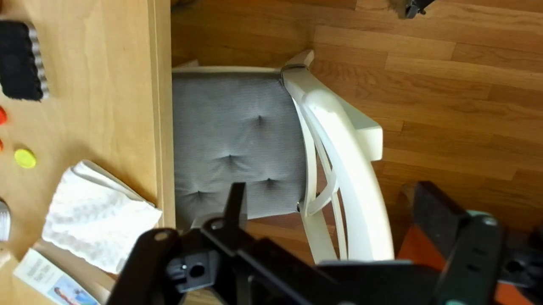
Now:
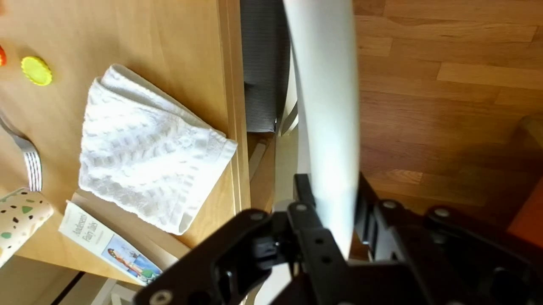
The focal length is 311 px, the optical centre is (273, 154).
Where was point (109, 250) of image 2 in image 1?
[55, 288]
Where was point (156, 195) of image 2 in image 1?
[101, 245]
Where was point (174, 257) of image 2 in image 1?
[108, 291]
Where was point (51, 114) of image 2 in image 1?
[28, 185]
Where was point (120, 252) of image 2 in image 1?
[65, 290]
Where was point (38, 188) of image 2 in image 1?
[3, 238]
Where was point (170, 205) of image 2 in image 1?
[111, 252]
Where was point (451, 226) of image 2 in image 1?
on the gripper
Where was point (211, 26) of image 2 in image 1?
[148, 144]
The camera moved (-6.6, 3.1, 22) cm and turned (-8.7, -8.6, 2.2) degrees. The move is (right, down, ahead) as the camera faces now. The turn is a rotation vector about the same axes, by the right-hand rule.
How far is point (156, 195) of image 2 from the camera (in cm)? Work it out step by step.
In image 1: (101, 245)
Lens distortion: small
With the camera's turn undone = (101, 245) rotated by (8.7, 8.6, -2.2) degrees = (164, 196)
Disparity in x = 164 - 156 = 8 px, too small to triangulate
Depth ≈ 37.4 cm
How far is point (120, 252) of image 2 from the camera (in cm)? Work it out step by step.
In image 1: (65, 290)
Lens distortion: small
With the camera's turn undone = (65, 290) rotated by (8.7, 8.6, -2.2) degrees = (139, 235)
Disparity in x = 139 - 120 = 19 px
Pixels from centre = 139 - 273 = -134 px
Depth = (focal length × move right - pixels from centre × move ahead) / disparity = (311 × (-6.6) - (-134) × 22) / 19 = (-2052.6 - (-2948)) / 19 = 895.4 / 19 = 47.1 cm
